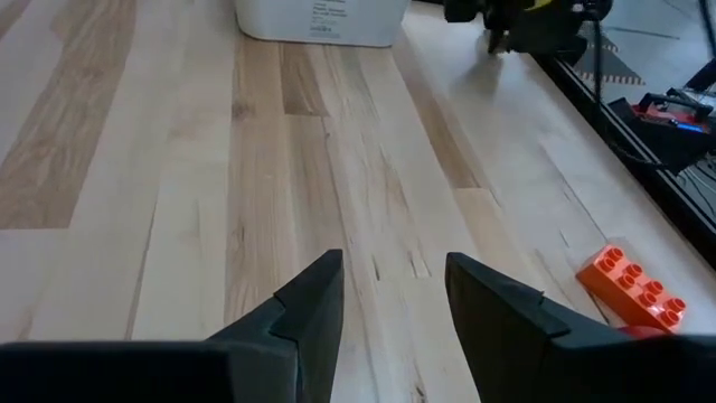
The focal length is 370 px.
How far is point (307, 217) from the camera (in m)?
0.252
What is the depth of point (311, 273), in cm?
8.7
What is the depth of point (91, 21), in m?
0.333
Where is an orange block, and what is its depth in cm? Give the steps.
Pixel: (612, 278)
Edges: (617, 313), (648, 276)
Span in pixels = √((648 - 617)² + (313 - 276)²) = 48 px
True span ≈ 3.6 cm
Distance from the camera = focal length × true span / span in pixels = 370 × 3.6 / 48 = 27.8 cm
